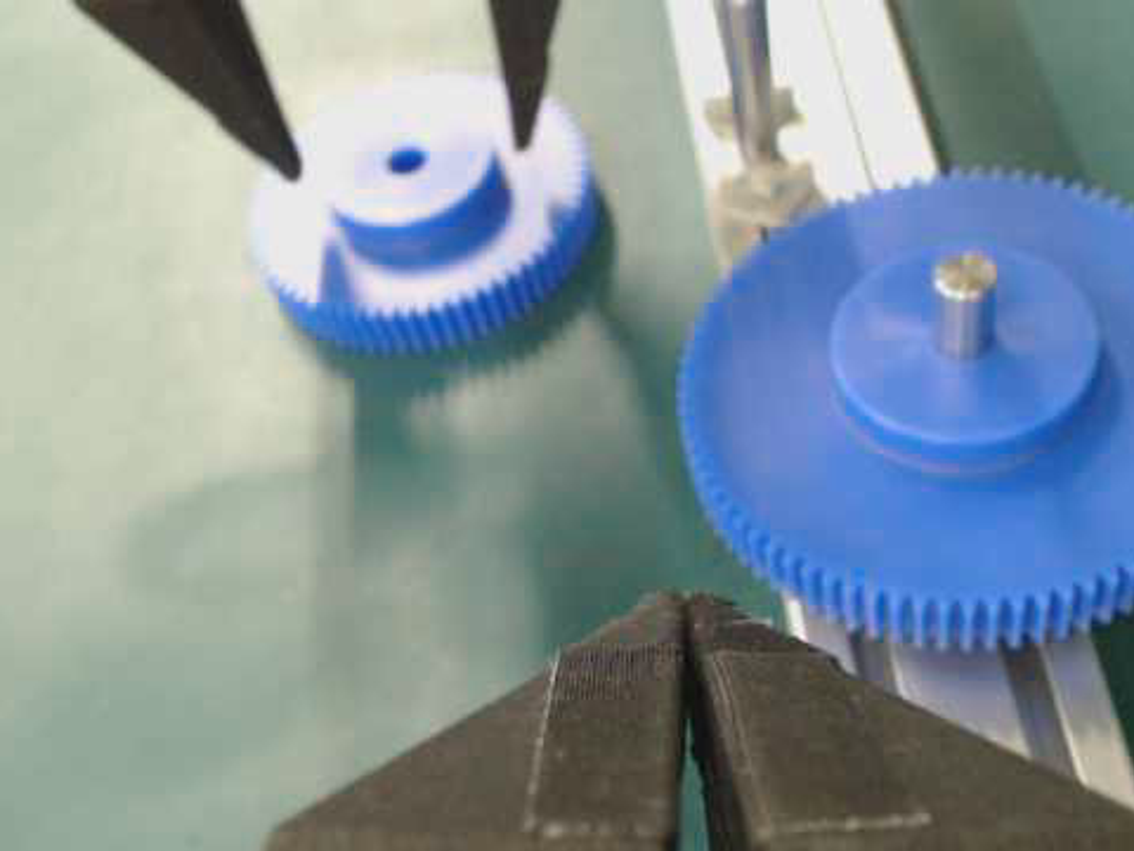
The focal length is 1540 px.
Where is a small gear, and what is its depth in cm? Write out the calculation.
Location: (424, 230)
Opposite edges: (271, 289), (580, 135)
Apparent size = √((580 − 271)² + (289 − 135)²) = 345 px
Actual size ≈ 9.6 cm
Depth = focal length × actual size / apparent size = 1540 × 9.6 / 345 = 42.9 cm
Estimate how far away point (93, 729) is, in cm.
36.5
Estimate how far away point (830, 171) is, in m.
0.400
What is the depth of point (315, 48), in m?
0.496
